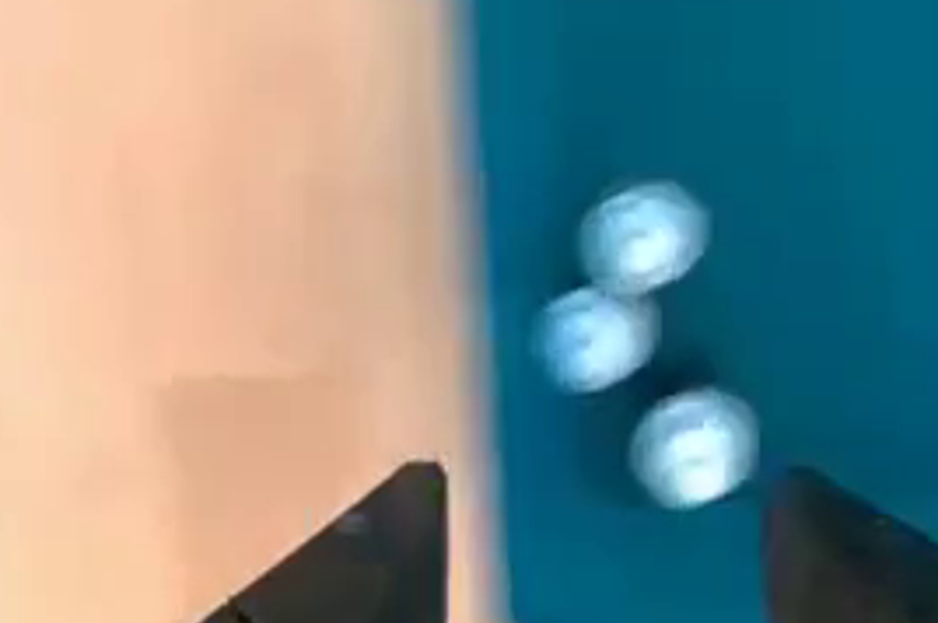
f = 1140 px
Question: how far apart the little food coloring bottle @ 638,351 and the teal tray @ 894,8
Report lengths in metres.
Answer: ~0.082 m

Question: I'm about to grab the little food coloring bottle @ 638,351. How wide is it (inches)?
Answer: 1.0 in or so.

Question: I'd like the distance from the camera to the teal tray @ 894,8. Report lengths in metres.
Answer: About 0.217 m from the camera.

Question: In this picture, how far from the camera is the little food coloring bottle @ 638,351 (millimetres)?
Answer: I'd estimate 223 mm.

